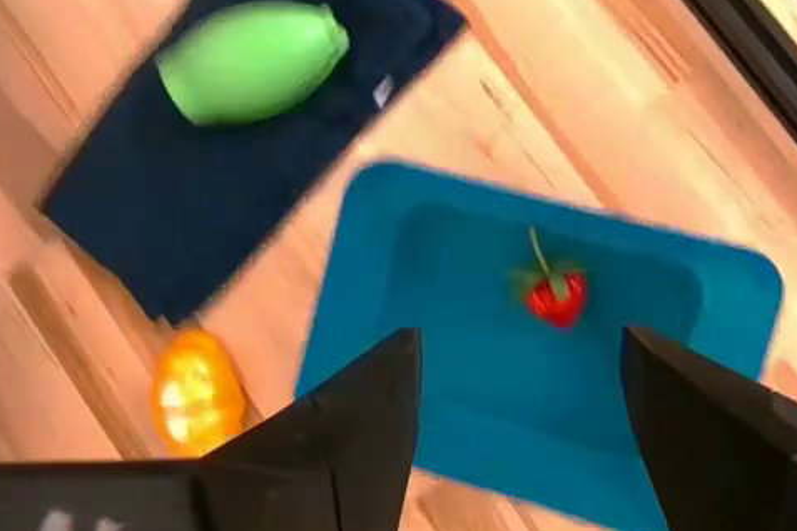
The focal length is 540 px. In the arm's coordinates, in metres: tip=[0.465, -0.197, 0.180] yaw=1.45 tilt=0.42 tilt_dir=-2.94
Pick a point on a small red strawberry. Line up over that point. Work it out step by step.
Small red strawberry: pixel (555, 294)
Where the gripper would land: (543, 306)
Error right in the image ≈ 0.005 m
Error up in the image ≈ 0.006 m
Image right, in the arm's axes = (cos(yaw), sin(yaw)) = (cos(1.45), sin(1.45)) = (0.121, 0.993)
Image up, in the arm's axes = (-sin(yaw), cos(yaw)) = (-0.993, 0.121)
Move = error right × image right + error up × image up = 0.005 × (0.121, 0.993) + 0.006 × (-0.993, 0.121) = (-0.005, 0.006) m
New position = tip + move = (0.465, -0.197) + (-0.005, 0.006) = (0.460, -0.191) m
Length of the move = √((-0.005)² + 0.006²) = 0.008 m
Already lined up (within 0.02 m)? 0.008 < 0.02, so yes
